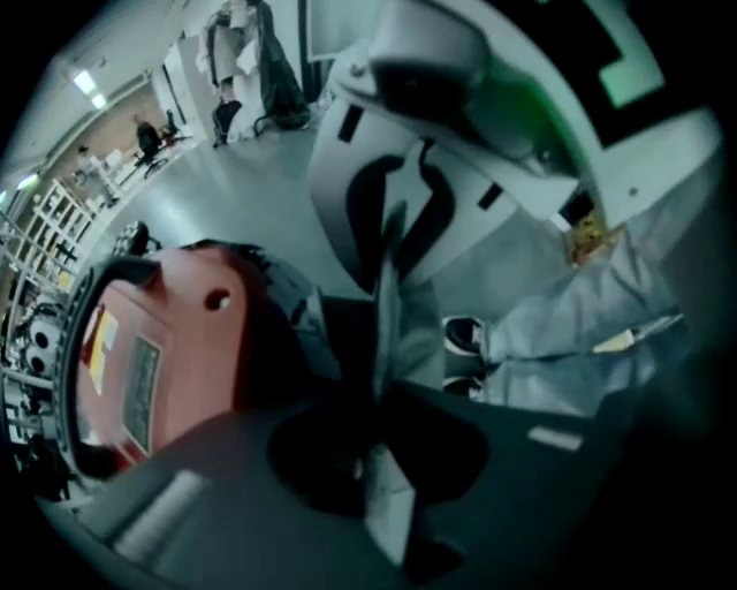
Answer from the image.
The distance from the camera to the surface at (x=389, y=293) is 0.11 metres.
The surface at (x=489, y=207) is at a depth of 0.07 metres.
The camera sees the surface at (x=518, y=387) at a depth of 0.34 metres.
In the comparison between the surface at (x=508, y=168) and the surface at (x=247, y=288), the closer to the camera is the surface at (x=508, y=168).
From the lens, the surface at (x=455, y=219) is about 0.08 metres away.
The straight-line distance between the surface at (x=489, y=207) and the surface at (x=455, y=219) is 0.02 metres.
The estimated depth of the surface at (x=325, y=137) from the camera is 0.06 metres.
